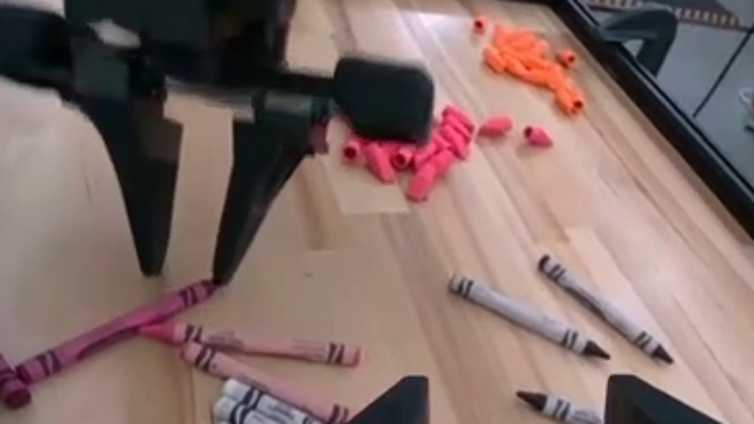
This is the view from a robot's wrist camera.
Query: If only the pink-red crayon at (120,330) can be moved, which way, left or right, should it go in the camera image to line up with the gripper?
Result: right
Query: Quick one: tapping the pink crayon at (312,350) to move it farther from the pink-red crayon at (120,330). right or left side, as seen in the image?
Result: left
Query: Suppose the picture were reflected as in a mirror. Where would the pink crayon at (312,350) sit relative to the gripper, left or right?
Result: right
